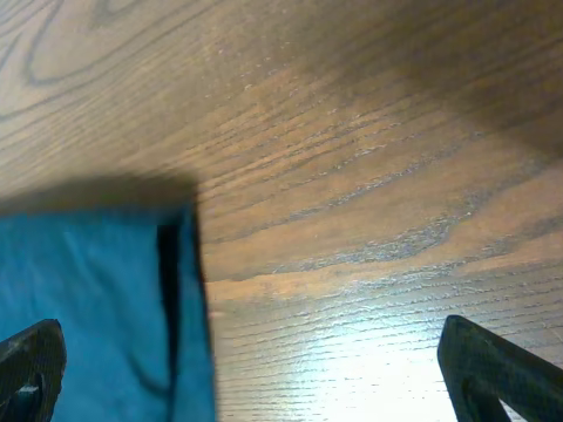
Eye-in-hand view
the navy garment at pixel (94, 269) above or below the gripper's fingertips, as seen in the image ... Above.
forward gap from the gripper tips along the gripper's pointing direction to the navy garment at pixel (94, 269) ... 168 millimetres.
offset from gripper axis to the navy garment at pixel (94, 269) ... 117 millimetres left; 88 millimetres down.
